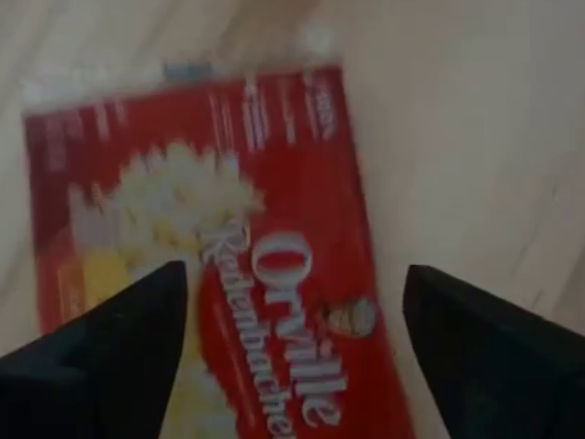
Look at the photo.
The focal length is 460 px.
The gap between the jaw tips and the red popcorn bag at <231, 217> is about 3.9 cm.
